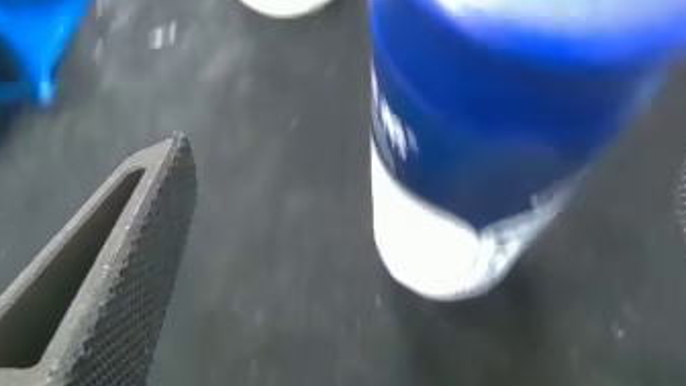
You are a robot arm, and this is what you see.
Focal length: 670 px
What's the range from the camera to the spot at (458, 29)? 6.8 cm.
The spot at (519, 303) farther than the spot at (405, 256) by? 3.4 cm.
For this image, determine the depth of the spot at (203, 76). 26.0 cm.
